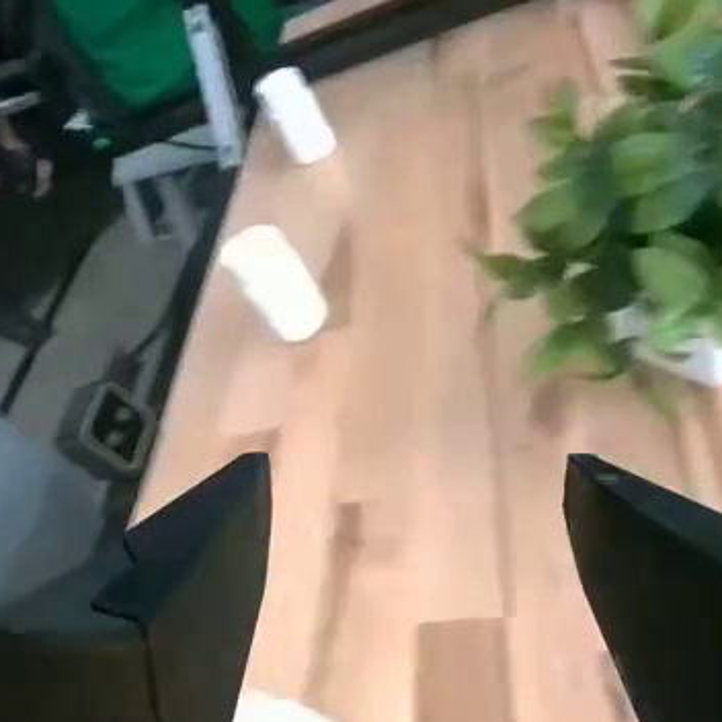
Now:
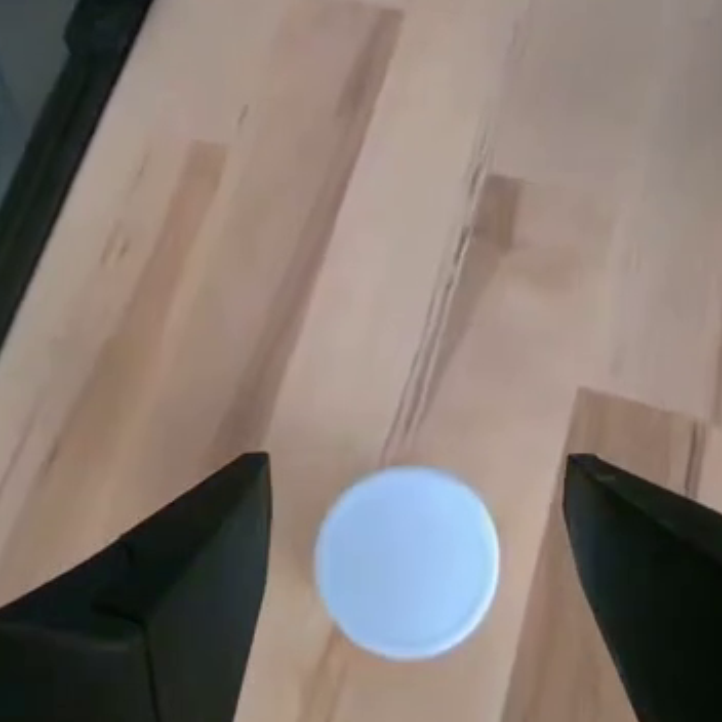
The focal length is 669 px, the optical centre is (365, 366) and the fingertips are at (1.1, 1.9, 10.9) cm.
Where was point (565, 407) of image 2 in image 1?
[410, 640]
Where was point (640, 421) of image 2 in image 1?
[459, 634]
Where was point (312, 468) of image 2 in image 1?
out of view
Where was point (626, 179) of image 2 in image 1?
[418, 480]
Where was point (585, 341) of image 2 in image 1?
[414, 591]
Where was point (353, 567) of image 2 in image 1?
out of view
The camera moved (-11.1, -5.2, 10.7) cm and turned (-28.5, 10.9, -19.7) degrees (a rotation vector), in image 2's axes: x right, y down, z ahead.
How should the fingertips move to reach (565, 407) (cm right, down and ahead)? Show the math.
Same point in image 1: (410, 640)
Lens distortion: small
Corrected for the turn = (410, 640) rotated by (28.5, -10.9, 19.7) degrees = (249, 277)
Shift in x = 249 − 565 = -316 px
Pixels from centre = 249 − 365 = -116 px
Depth = (focal length × move right − pixels from centre × move ahead) ÷ shift = (669 × (-11.1) − (-116) × 10.7) ÷ (-316) = (-7425.9 − (-1241.2)) ÷ (-316) = -6184.7 ÷ (-316) = 19.6 cm
Right of the camera = (x − centre x) × depth ÷ focal length = (565 − 365) × 19.6 ÷ 669 = 5.9 cm
Down from the camera = (y − centre y) × depth ÷ focal length = (407 − 366) × 19.6 ÷ 669 = 1.2 cm
Offset = (right, down, depth) − fingertips = (5.9, 1.2, 19.6) − (1.1, 1.9, 10.9) = (4.8, -0.7, 8.7) cm
Between the fingers? no
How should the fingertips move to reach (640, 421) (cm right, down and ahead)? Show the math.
Same point in image 1: (459, 634)
Lens distortion: small
Corrected for the turn = (459, 634) rotated by (28.5, -10.9, 19.7) degrees = (295, 286)
Shift in x = 295 − 640 = -345 px
Pixels from centre = 295 − 365 = -70 px
Depth = (focal length × move right − pixels from centre × move ahead) ÷ shift = (669 × (-11.1) − (-70) × 10.7) ÷ (-345) = (-7425.9 − (-749)) ÷ (-345) = -6676.9 ÷ (-345) = 19.4 cm
Right of the camera = (x − centre x) × depth ÷ focal length = (640 − 365) × 19.4 ÷ 669 = 8.0 cm
Down from the camera = (y − centre y) × depth ÷ focal length = (421 − 366) × 19.4 ÷ 669 = 1.6 cm
Offset = (right, down, depth) − fingertips = (8.0, 1.6, 19.4) − (1.1, 1.9, 10.9) = (6.9, -0.3, 8.5) cm
Between the fingers? no
